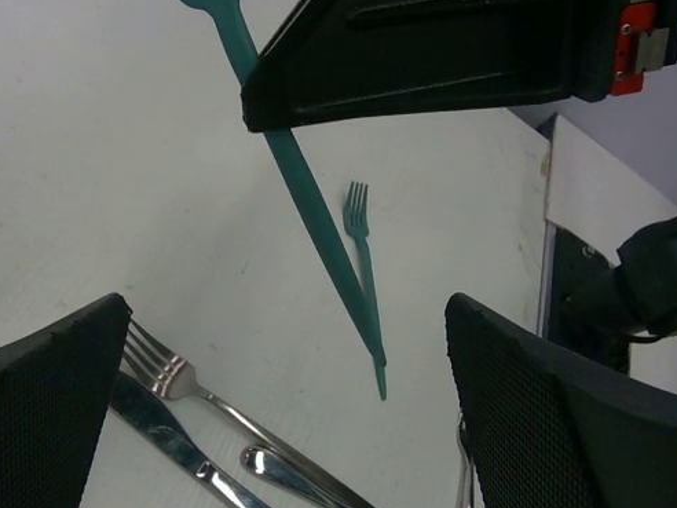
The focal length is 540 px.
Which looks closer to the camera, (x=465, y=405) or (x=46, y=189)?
(x=465, y=405)

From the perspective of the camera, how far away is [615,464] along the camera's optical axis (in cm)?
5.9

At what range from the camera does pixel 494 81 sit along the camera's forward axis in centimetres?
13.2

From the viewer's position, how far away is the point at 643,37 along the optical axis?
114 millimetres

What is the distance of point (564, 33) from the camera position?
0.122 metres

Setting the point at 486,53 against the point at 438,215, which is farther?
the point at 438,215

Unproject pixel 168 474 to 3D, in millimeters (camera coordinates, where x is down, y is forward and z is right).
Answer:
(126, 305, -98)

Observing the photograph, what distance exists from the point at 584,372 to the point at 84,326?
10.1cm

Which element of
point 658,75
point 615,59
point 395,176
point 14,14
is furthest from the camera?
point 658,75

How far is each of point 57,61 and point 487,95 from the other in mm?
362

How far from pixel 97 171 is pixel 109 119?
4.7 cm

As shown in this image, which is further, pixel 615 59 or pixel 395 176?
pixel 395 176

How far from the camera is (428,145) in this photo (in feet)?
1.826

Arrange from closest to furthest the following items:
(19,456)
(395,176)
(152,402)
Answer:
(19,456) < (152,402) < (395,176)

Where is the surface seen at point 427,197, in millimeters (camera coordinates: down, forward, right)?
(-55, 522, 85)

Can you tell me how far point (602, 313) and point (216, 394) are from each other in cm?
35.2

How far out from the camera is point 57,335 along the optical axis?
0.109m

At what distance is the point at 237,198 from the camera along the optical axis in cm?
40.9

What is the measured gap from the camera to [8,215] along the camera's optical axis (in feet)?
1.039

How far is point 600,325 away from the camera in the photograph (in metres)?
0.503

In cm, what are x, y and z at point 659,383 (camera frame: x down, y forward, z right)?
(13.5, 57.8, 33.5)

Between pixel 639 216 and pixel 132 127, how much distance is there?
24.57 inches

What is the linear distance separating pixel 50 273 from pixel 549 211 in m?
0.505
